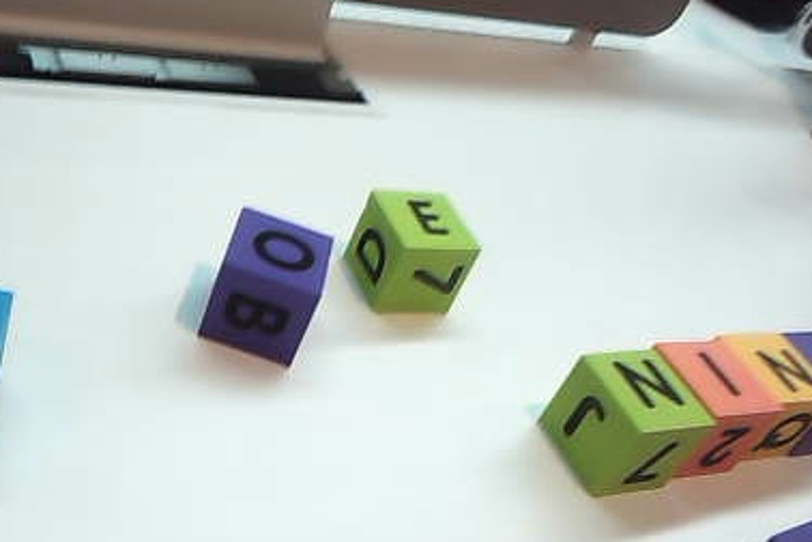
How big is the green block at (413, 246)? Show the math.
Physical span: about 7.5 cm
Endpoints: (386, 310), (437, 194)
Apparent span = sqrt((437 - 386)^2 + (310 - 194)^2) = 127 px
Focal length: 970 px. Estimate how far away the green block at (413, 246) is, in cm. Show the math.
Depth = focal length * physical span / apparent span = 970 * 7.5 / 127 = 57.3 cm
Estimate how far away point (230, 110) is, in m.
0.680
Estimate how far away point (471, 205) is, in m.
0.679
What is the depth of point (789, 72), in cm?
113.1
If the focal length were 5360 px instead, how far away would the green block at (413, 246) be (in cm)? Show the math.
Depth = focal length * physical span / apparent span = 5360 * 7.5 / 127 = 316.5 cm
